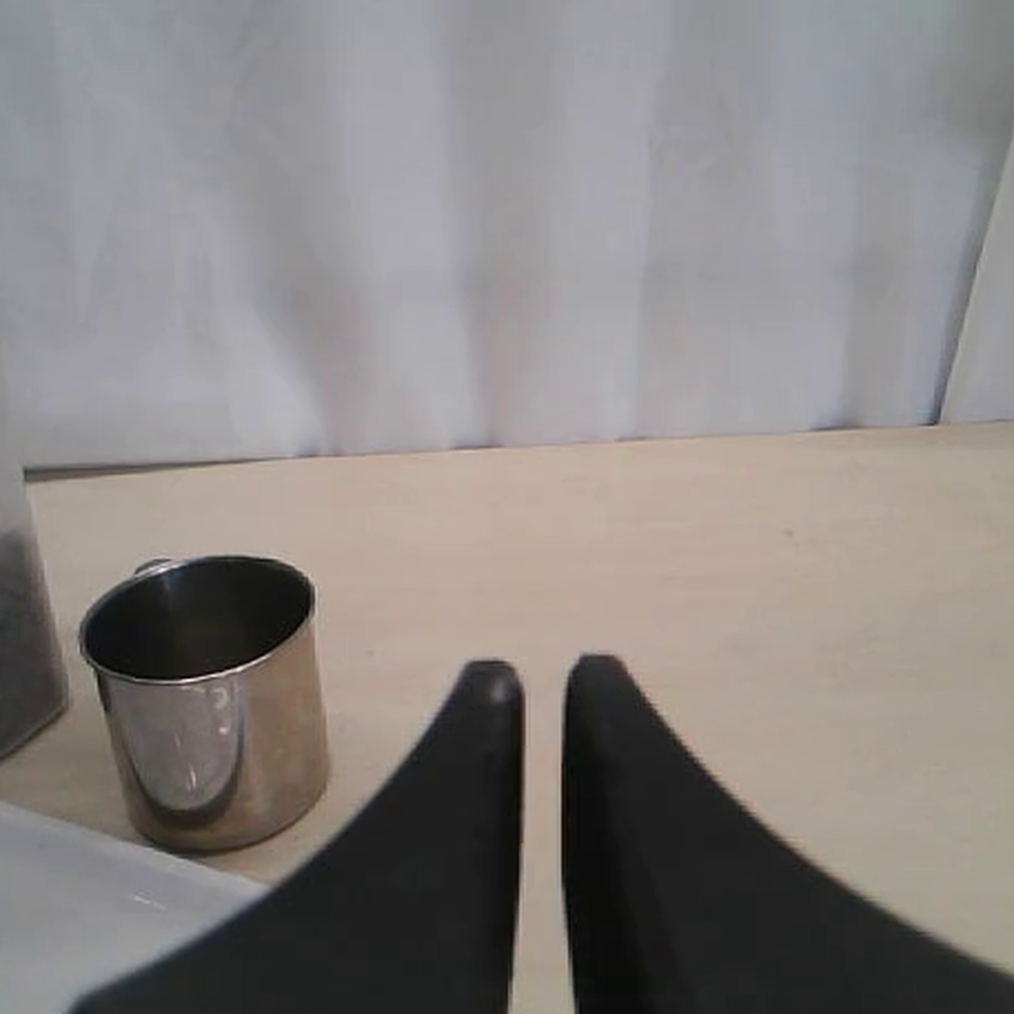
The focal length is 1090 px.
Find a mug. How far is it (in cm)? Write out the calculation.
Position in the image: (200, 649)
Opposite edges: (192, 560), (217, 847)
Size in the image = √((217 - 192)² + (847 - 560)²) = 288 px
Real size ≈ 10.9 cm
Depth = focal length · real size / size in the image = 1090 · 10.9 / 288 = 41.3 cm
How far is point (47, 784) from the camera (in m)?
0.443
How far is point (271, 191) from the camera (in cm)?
64.5
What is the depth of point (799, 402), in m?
0.734
